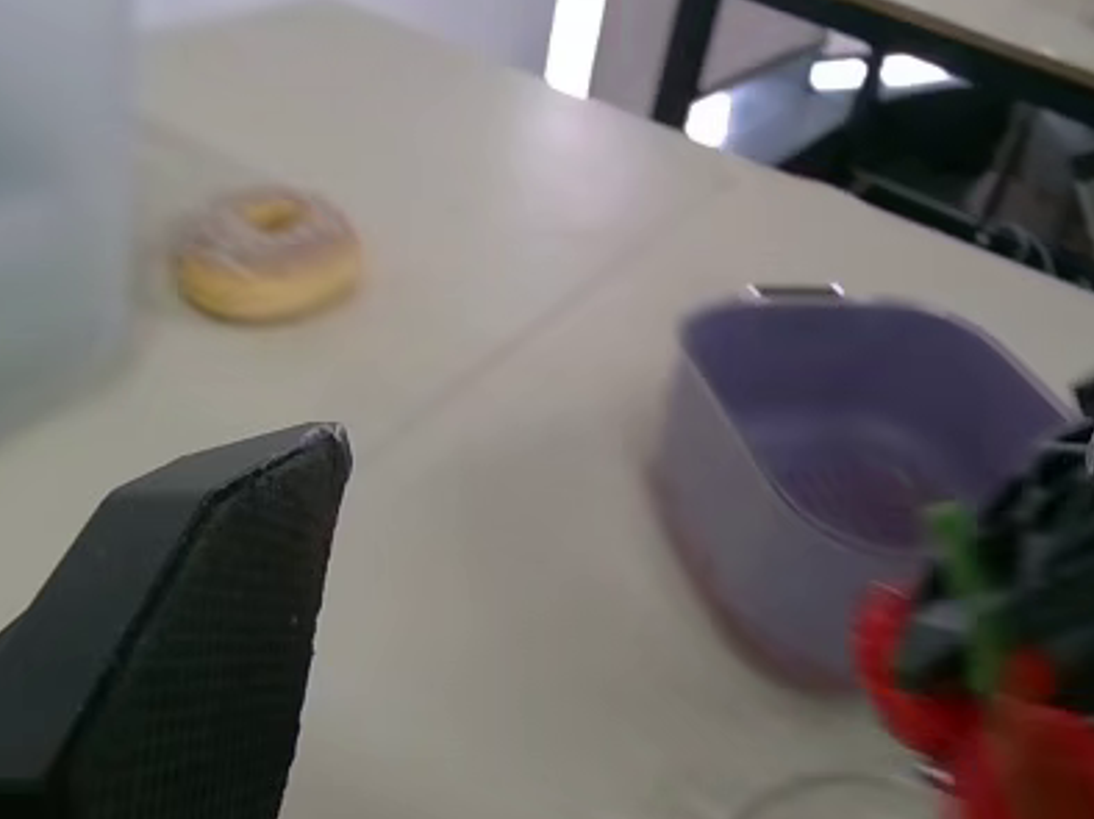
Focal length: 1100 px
Q1. What's the actual width across the donut @ x=273, y=254, in centimetres? Just the number.
A1. 8.1

